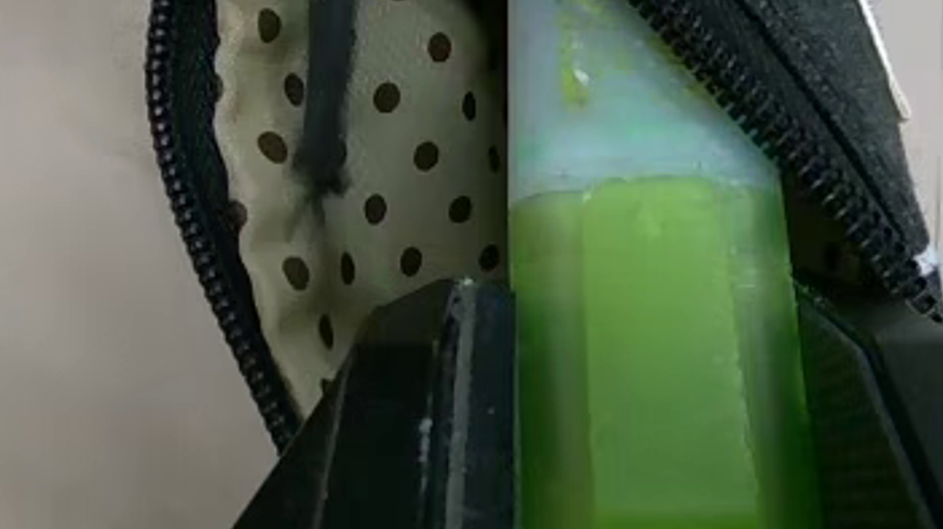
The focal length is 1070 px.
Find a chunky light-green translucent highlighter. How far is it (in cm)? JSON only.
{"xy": [643, 361], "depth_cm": 8.5}
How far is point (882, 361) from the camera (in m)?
0.080
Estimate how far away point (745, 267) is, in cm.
8.9
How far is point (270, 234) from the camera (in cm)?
10.8
